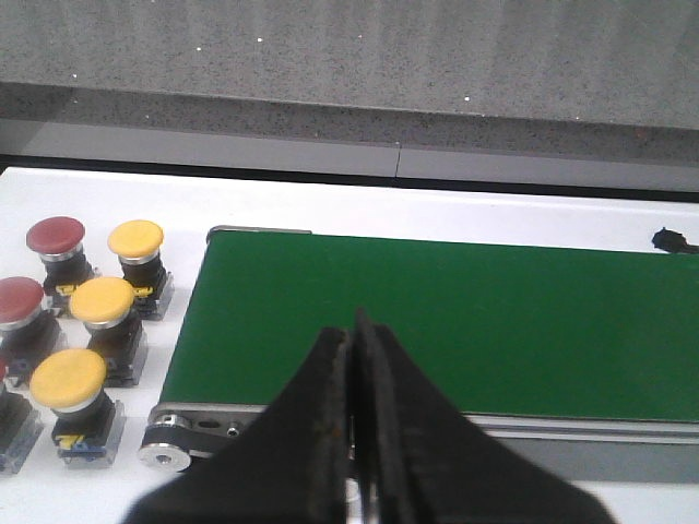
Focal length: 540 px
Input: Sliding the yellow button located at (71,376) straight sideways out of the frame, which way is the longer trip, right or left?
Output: right
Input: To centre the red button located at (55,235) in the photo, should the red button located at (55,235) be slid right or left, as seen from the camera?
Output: right
